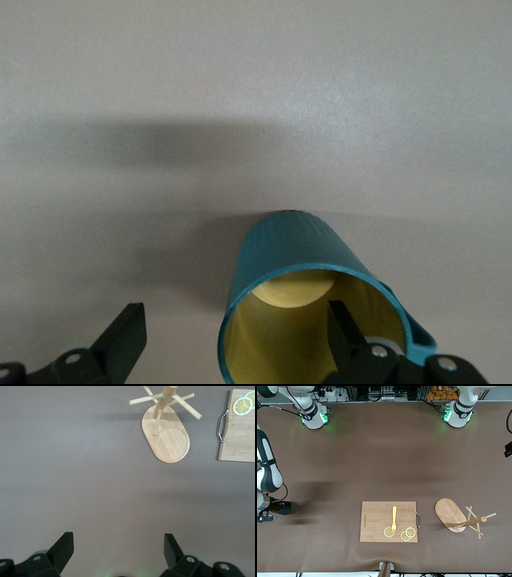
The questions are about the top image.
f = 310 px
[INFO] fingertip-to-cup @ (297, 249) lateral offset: Right by 2.9 cm
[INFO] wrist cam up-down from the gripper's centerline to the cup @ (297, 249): Up by 3.5 cm
